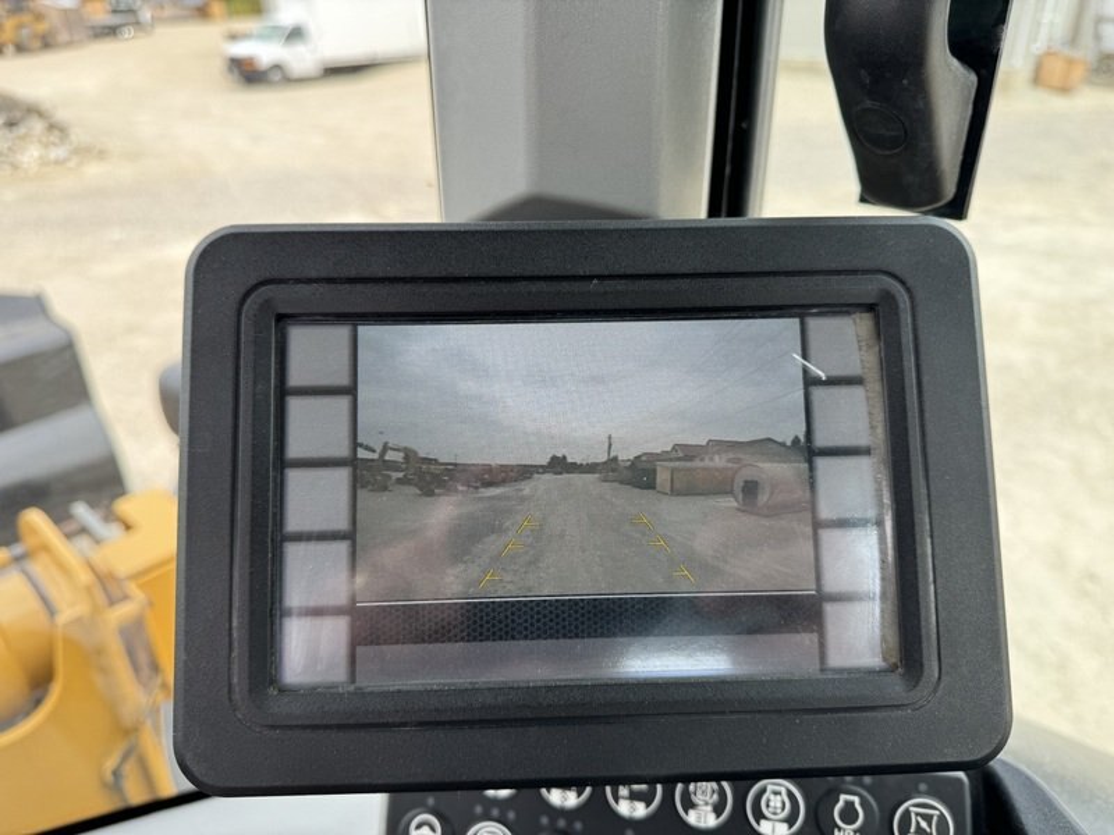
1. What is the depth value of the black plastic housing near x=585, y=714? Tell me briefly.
That's 14.0 in.
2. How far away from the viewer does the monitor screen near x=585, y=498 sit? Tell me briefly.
14.2 in.
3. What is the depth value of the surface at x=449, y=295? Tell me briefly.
Depth: 14.1 in.
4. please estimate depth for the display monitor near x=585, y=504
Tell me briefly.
Roughly 14.2 in from the viewpoint.
